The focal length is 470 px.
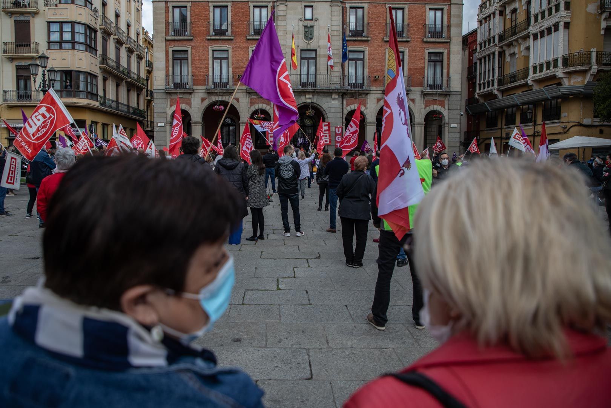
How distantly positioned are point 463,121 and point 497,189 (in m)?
47.6

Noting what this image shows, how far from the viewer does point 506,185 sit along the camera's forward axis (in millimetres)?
922

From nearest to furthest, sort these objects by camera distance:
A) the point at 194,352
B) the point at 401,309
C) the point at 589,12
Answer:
the point at 194,352 → the point at 401,309 → the point at 589,12

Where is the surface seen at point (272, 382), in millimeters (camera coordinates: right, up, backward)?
(-228, -1220, -3203)

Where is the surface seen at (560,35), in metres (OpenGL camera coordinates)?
(15.85, 10.46, -29.06)

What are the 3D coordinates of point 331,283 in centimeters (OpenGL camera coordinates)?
(33, -100, -589)

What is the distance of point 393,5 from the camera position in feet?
105

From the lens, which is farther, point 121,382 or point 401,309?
point 401,309

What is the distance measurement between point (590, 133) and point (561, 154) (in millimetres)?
2295

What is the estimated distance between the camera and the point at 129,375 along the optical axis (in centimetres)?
81

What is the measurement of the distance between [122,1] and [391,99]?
1817 inches

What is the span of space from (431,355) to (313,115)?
110ft

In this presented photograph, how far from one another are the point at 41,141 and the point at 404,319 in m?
7.68

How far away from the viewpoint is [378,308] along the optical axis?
4344 millimetres

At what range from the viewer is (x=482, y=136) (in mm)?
40750

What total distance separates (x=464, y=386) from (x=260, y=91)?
25.2 feet

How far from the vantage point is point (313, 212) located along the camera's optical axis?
1314 centimetres

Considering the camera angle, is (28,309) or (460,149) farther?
(460,149)

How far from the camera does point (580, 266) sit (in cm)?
86

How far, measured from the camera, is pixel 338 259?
7344 mm

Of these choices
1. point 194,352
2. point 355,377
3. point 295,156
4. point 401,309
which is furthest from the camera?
point 295,156

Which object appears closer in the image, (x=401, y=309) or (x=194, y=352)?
(x=194, y=352)

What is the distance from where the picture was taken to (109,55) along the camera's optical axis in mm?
39812
